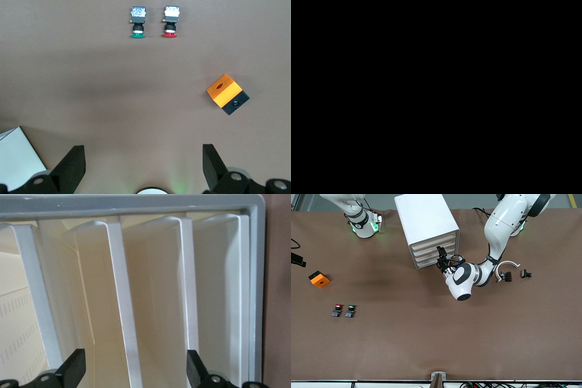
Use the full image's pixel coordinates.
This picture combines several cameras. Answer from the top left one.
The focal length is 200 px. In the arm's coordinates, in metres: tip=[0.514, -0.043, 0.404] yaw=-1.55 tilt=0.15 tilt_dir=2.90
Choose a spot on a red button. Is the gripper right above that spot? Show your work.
Red button: at (170, 23)
Spot straight below the gripper: (157, 58)
Gap right in the picture ≈ 0.035 m
Gap up in the picture ≈ 0.095 m
Picture right, in the arm's axes = (cos(yaw), sin(yaw)) = (cos(-1.55), sin(-1.55)) = (0.021, -1.000)
Picture up, in the arm's axes = (-sin(yaw), cos(yaw)) = (1.000, 0.021)
Move = gap right * picture right + gap up * picture up = 0.035 * (0.021, -1.000) + 0.095 * (1.000, 0.021) = (0.096, -0.033) m
Target = tip + move = (0.514, -0.043) + (0.096, -0.033) = (0.610, -0.076) m
Distance to move = sqrt(0.096^2 + (-0.033)^2) = 0.102 m
Lined up (within 0.02 m)? 0.102 >= 0.02, so no
